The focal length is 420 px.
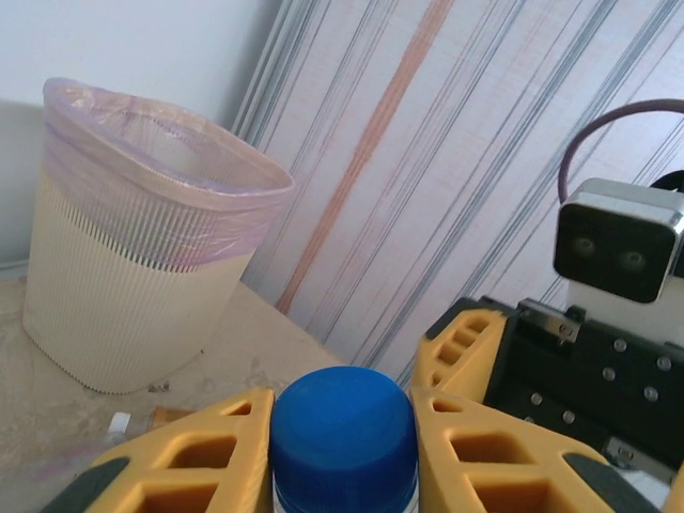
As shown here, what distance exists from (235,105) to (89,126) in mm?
548

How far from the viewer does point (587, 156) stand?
25.41 inches

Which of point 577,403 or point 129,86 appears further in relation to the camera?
point 129,86

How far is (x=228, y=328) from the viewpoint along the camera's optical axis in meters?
0.717

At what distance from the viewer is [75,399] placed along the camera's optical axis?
1.568ft

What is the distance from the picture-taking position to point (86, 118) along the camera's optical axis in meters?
0.384

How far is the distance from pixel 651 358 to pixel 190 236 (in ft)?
1.187

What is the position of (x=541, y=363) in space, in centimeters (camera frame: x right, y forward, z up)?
(10.1, 20.4, -5.4)

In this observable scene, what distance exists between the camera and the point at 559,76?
640 mm

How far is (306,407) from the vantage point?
0.270 feet

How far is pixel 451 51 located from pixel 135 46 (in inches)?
20.15

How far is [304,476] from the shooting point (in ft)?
0.239

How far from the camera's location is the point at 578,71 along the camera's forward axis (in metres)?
0.630

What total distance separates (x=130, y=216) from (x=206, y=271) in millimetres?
100

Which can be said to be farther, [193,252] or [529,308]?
[193,252]

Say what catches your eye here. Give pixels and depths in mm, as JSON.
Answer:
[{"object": "bin", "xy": [128, 288], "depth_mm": 425}]

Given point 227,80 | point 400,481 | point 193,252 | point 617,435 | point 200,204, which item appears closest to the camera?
point 400,481

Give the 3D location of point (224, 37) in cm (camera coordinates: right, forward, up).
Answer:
(-21.3, 78.1, 40.7)
